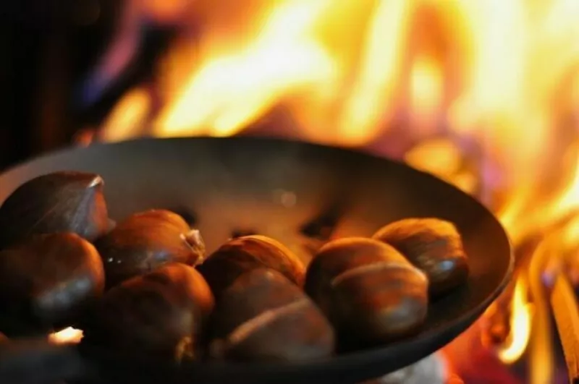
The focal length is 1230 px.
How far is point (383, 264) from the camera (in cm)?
29.9
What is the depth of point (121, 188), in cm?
38.2
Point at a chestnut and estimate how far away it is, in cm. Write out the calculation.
Location: (153, 314)
Edge pixels: (84, 333), (213, 299)
Span in the image = sqrt((213 - 84)^2 + (333 - 299)^2) = 133 px
True span: about 3.1 cm
Distance from the camera = focal length * true span / span in the image = 1230 * 3.1 / 133 = 28.7 cm
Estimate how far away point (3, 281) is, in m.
0.297
